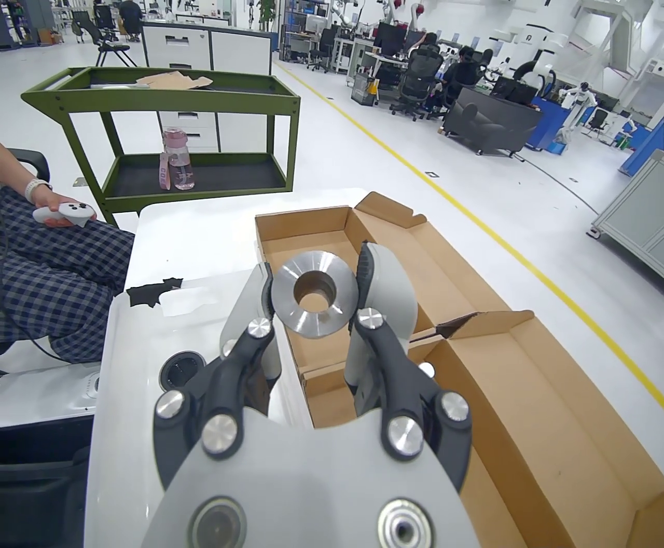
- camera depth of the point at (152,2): 4.46 metres
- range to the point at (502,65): 3.14 metres
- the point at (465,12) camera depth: 4.85 metres
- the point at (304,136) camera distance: 2.70 metres
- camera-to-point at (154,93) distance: 0.64 metres
